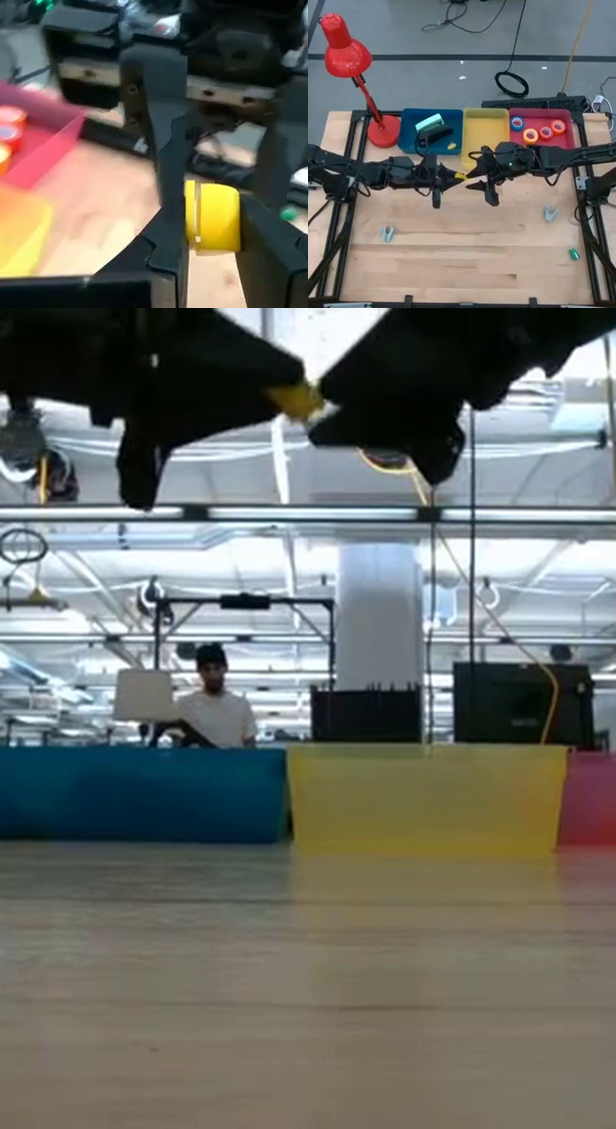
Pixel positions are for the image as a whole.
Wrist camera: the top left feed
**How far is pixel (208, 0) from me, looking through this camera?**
16.2 cm

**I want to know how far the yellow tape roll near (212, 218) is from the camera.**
8.4 cm

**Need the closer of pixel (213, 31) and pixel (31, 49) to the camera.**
pixel (213, 31)

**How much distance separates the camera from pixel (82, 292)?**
3.6 cm

